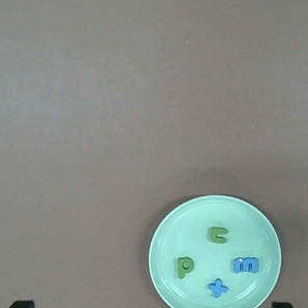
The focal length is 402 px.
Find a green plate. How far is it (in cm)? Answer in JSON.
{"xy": [175, 233], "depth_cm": 61.6}
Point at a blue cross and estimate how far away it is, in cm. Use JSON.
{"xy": [218, 285], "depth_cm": 62.1}
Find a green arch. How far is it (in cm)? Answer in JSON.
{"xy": [218, 234], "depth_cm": 61.5}
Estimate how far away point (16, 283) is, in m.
0.63
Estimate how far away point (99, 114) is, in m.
0.60
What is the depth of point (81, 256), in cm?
62.5
